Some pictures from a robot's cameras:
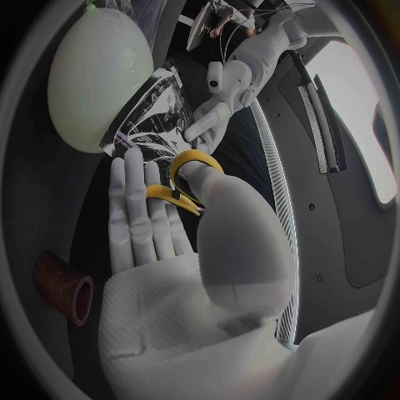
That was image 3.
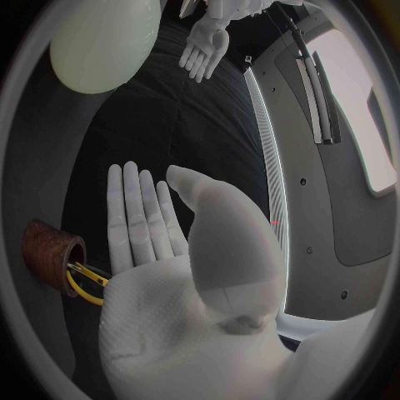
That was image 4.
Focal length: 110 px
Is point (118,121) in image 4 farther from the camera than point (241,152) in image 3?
Nope.
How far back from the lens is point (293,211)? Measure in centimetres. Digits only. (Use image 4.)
101
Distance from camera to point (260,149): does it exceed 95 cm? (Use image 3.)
Yep.
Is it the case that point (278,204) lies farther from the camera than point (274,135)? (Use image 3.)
Nope.
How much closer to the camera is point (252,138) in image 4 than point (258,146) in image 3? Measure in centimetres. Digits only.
23
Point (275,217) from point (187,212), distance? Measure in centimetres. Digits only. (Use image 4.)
115
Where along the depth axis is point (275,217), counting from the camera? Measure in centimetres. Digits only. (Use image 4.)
118
